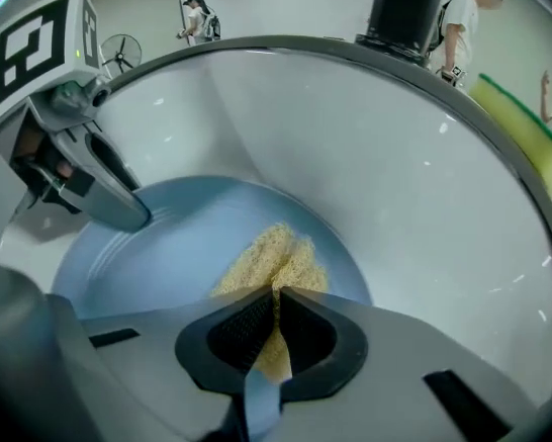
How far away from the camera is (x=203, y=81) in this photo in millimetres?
130

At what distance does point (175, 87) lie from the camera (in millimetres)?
133

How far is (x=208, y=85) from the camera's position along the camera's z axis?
5.22 inches

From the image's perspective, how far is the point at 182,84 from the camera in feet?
0.432

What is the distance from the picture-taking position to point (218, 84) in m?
0.130

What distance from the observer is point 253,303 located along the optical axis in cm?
8.8

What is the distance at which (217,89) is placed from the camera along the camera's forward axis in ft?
0.441
